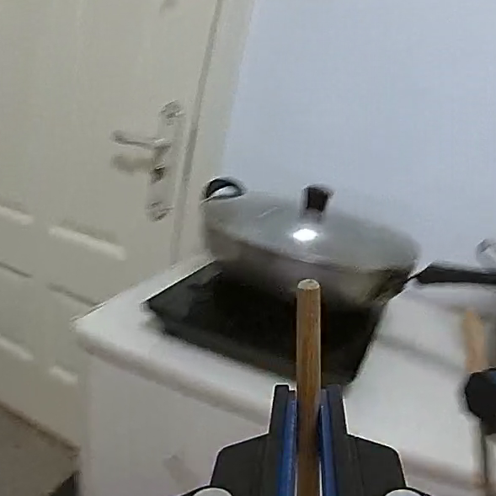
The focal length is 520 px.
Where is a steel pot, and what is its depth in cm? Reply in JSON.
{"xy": [264, 241], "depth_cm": 63.6}
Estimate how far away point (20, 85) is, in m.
1.116
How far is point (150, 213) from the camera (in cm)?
109.8
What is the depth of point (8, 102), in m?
1.140
